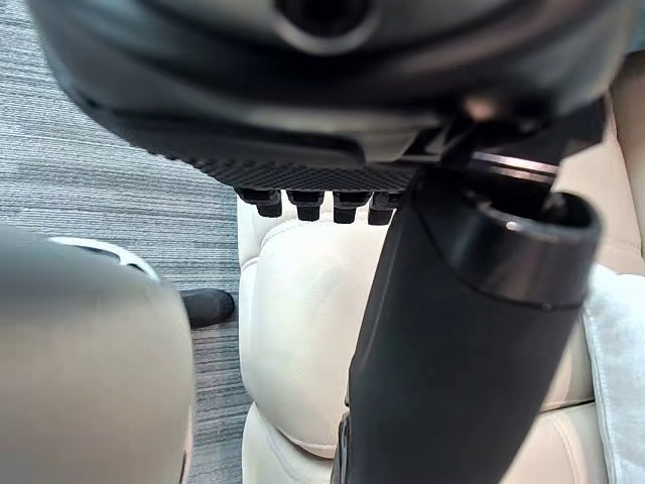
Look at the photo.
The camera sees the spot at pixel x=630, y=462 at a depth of 316 mm.
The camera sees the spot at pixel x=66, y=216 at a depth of 502 mm.
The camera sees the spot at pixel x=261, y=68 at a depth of 42 mm.
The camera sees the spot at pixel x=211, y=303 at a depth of 560 mm.
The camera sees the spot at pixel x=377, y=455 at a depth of 69 mm.
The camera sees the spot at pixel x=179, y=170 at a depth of 579 mm.
